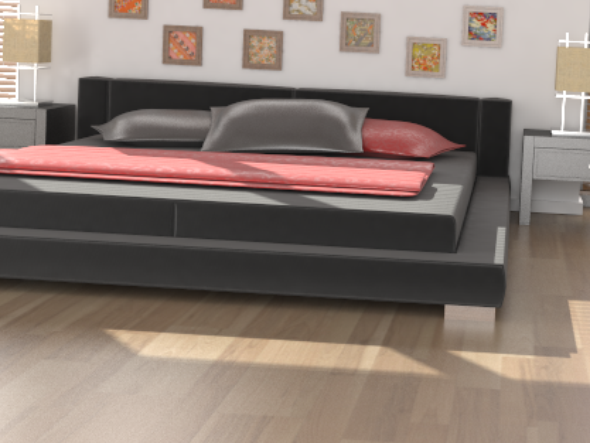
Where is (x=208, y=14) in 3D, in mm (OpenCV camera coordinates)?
(-435, -1047, 6400)

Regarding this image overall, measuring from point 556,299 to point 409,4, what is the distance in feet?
7.84

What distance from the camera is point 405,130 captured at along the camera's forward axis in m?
5.65

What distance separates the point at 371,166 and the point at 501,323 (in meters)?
1.29

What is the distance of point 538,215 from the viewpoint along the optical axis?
20.1 ft

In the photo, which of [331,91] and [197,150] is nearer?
[197,150]

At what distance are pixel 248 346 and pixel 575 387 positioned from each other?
92cm

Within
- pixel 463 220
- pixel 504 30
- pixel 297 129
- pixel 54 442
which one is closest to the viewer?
pixel 54 442

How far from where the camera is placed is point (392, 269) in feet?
12.9

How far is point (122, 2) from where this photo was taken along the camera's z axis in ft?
21.2

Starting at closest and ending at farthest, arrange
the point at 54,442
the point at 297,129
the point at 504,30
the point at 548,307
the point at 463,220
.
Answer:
the point at 54,442, the point at 548,307, the point at 463,220, the point at 297,129, the point at 504,30

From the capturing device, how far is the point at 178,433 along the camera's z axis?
2.85 metres

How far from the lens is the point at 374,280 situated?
394cm

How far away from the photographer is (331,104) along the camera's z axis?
5731mm

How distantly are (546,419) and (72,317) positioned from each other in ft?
5.09

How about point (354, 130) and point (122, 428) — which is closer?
point (122, 428)

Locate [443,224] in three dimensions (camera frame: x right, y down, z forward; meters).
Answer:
(0.48, 0.01, 4.04)

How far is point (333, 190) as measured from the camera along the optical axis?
4.38 meters

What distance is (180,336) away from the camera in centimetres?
368

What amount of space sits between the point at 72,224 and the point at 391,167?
1358mm

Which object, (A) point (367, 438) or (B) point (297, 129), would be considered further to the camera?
(B) point (297, 129)

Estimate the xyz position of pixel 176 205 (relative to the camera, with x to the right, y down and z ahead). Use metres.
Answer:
(-0.38, -0.05, 4.19)

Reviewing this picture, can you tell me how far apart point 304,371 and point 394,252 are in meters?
0.79
